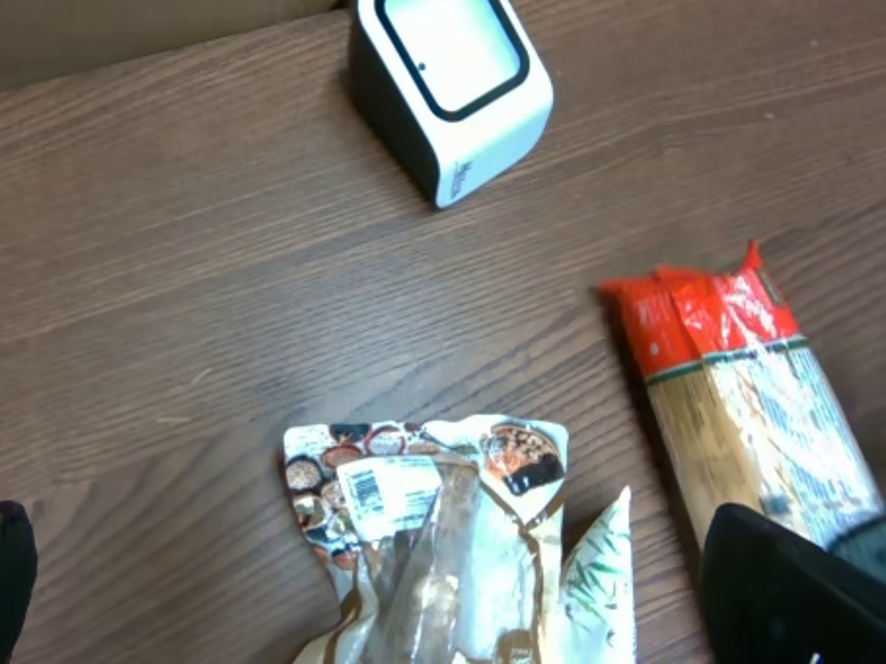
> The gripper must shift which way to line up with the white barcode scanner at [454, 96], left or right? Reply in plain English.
Easy: right.
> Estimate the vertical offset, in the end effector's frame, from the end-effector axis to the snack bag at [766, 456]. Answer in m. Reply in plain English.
Move 0.140 m down.
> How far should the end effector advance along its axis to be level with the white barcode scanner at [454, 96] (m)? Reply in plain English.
It's 0.298 m.
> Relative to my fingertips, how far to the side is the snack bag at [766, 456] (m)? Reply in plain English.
Something like 0.215 m right.
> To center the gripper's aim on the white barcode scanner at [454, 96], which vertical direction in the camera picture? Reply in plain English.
Needs to go up.
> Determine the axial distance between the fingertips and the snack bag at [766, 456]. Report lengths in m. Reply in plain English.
Roughly 0.194 m.
